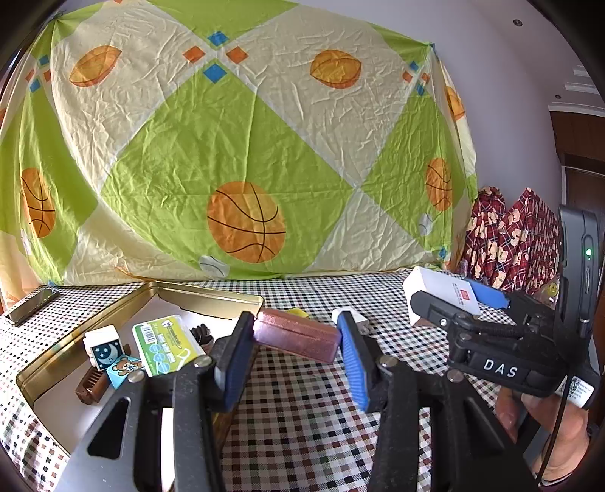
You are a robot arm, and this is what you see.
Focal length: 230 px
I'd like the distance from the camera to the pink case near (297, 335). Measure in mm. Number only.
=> 102
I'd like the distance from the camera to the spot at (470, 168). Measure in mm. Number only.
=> 582
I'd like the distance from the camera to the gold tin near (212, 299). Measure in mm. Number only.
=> 316
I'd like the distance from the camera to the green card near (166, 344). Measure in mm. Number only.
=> 158
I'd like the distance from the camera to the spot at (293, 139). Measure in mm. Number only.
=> 413
